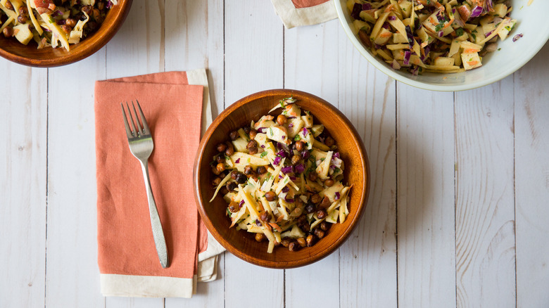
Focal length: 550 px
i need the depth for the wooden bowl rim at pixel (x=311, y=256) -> 56.4 cm
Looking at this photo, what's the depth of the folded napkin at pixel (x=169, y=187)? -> 63.3 cm
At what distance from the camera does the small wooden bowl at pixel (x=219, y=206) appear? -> 59.1 cm
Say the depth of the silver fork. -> 62.8 cm
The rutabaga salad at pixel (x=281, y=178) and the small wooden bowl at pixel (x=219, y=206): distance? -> 8.2 cm
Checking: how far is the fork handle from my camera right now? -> 61.8 cm
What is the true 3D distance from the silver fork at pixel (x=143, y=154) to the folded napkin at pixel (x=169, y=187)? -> 4.8 cm
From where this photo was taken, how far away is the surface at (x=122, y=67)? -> 64.1 cm
